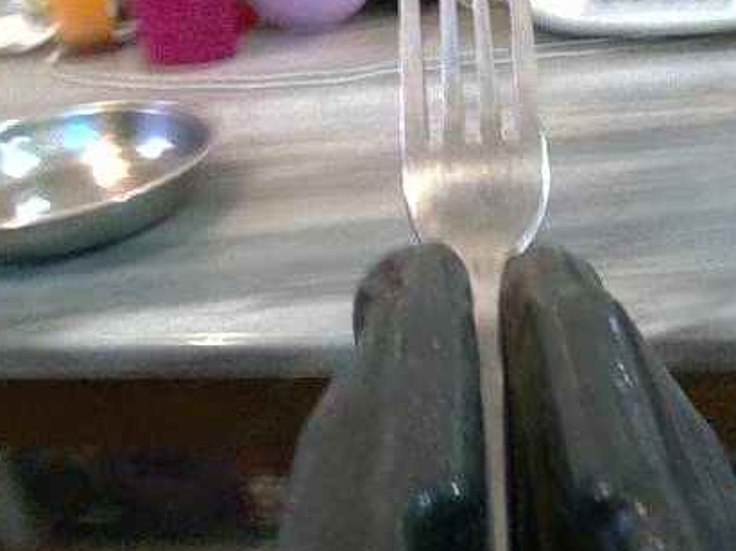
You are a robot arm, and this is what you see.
Out of the spot at pixel x=670, y=235 and the spot at pixel x=294, y=76, the one further from the camera is the spot at pixel x=294, y=76.
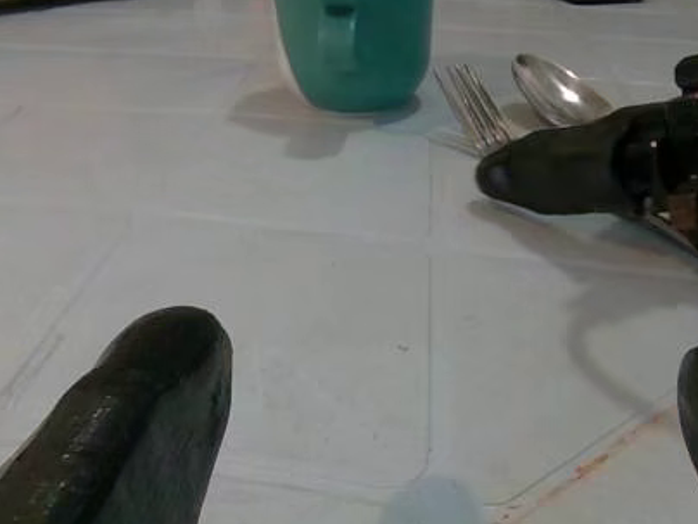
Out of the spot at pixel x=75, y=101 and the spot at pixel x=318, y=362, the one further from the camera is the spot at pixel x=75, y=101.
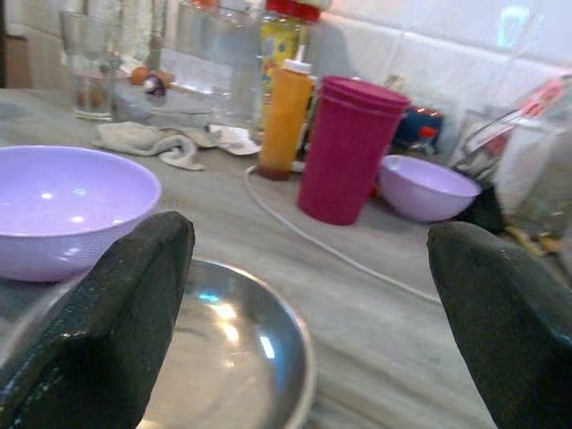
Out of the spot at pixel x=187, y=379 and the spot at pixel x=363, y=343, the one further from the camera is the spot at pixel x=363, y=343.
